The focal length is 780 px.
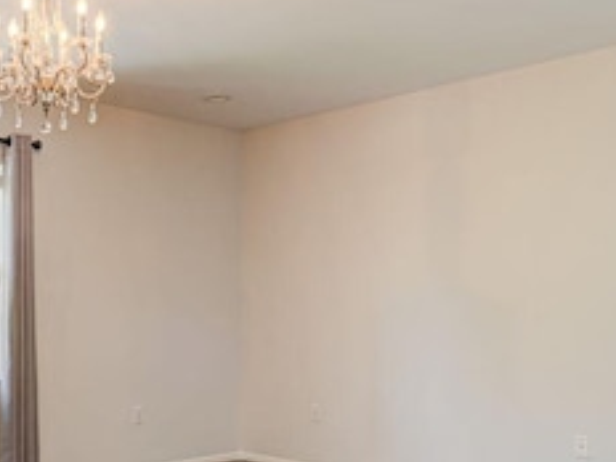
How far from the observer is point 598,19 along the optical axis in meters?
4.56

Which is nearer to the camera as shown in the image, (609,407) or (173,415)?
(609,407)

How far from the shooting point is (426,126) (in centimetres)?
568

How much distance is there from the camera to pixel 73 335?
5.14 metres

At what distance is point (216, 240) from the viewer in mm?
6338

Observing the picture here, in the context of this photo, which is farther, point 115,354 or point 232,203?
point 232,203

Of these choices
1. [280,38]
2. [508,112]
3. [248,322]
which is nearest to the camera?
[280,38]

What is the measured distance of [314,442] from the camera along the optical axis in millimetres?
5969

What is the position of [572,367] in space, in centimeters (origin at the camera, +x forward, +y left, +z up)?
(501, -146, -82)

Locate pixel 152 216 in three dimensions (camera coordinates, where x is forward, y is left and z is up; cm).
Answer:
(579, 117, 11)

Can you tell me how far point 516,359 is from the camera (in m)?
5.20

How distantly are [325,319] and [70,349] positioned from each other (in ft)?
6.36

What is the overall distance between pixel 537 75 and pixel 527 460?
2308mm

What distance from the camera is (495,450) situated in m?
5.21

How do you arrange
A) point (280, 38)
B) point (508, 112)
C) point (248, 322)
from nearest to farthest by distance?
point (280, 38) < point (508, 112) < point (248, 322)

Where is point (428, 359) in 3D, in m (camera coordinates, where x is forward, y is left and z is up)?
(5.51, -0.75, -0.87)

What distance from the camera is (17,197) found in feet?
15.6

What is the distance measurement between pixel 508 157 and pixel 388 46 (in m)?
1.15

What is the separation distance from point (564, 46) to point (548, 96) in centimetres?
35

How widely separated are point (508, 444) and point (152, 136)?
320 cm

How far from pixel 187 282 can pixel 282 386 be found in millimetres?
1108

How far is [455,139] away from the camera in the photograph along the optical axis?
5.55 m

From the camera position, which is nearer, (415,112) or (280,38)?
(280,38)
